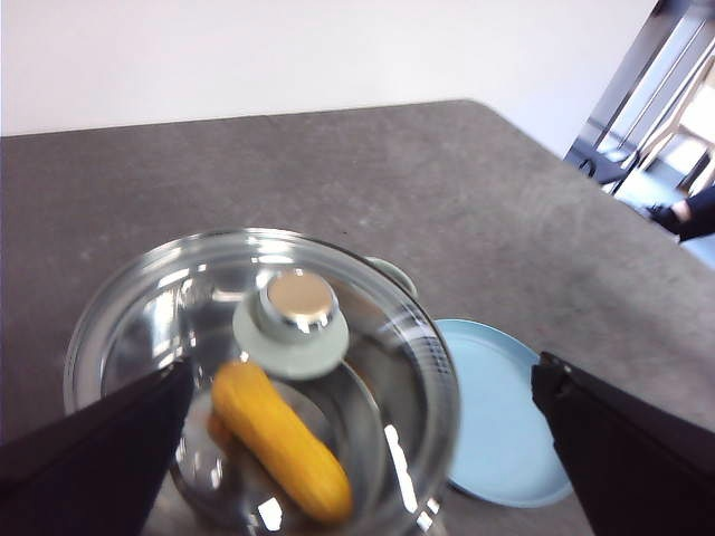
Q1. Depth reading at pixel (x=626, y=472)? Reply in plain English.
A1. Relative to the camera, pixel (x=626, y=472) sits at a depth of 9.6 cm.

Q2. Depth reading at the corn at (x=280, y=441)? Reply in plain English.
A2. Relative to the camera, the corn at (x=280, y=441) sits at a depth of 33.4 cm.

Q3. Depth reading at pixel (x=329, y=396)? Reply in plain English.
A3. Relative to the camera, pixel (x=329, y=396) sits at a depth of 40.0 cm.

